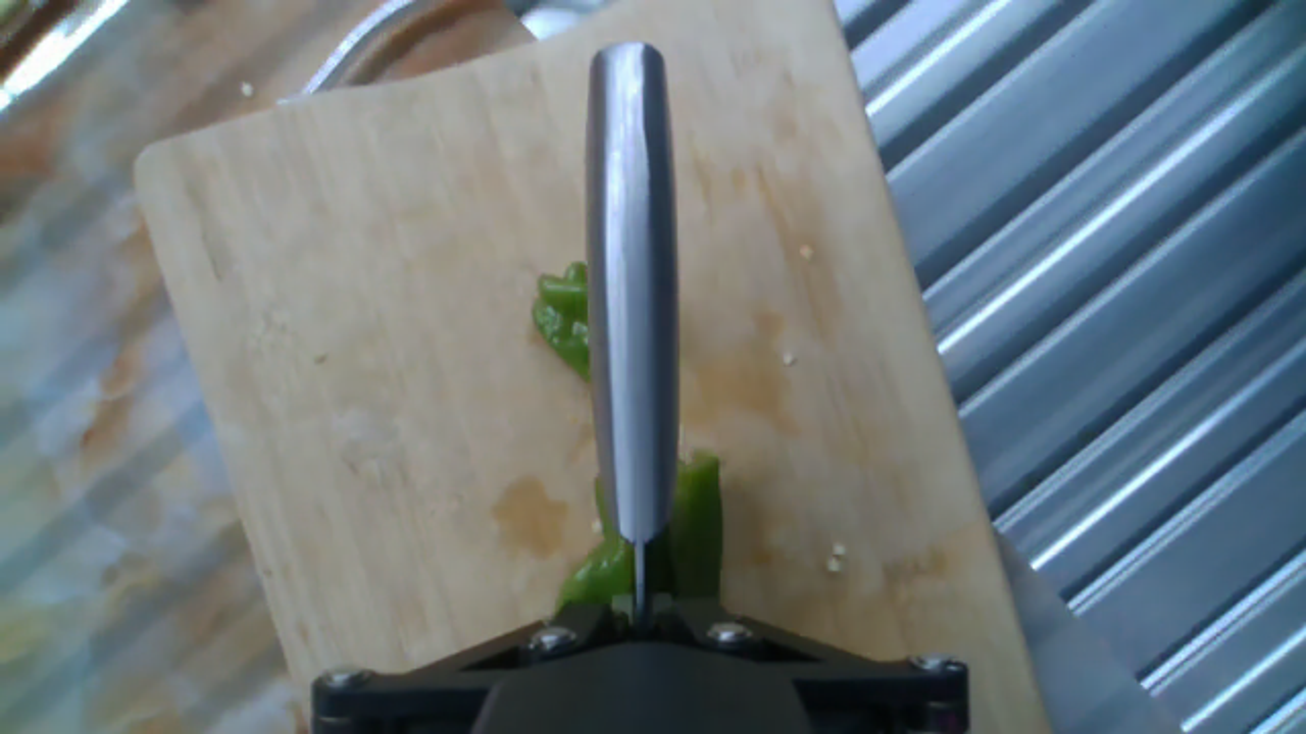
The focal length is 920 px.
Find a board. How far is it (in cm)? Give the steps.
Location: (364, 215)
Endpoints: (251, 542), (928, 337)
Size in the image = sqrt((928 - 251)**2 + (542 - 337)**2) = 707 px
True size ~ 23.3 cm
Distance = focal length * true size / size in the image = 920 * 23.3 / 707 = 30.3 cm
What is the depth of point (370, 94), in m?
0.302
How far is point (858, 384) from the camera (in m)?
0.302
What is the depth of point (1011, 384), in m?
0.322
